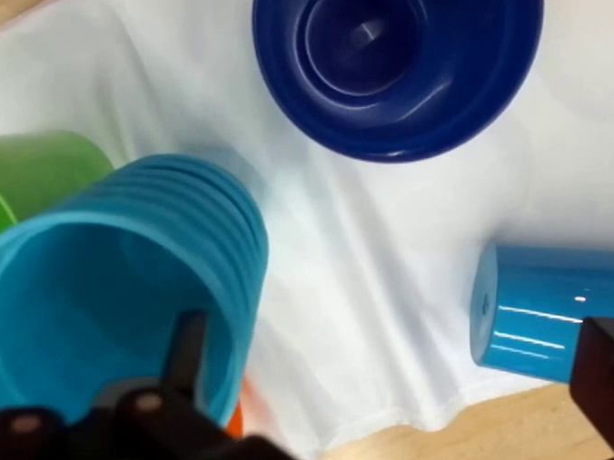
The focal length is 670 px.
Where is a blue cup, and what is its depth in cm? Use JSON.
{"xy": [397, 23], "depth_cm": 34.0}
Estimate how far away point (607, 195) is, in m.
0.37
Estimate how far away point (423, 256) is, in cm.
38.5
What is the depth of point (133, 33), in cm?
35.3
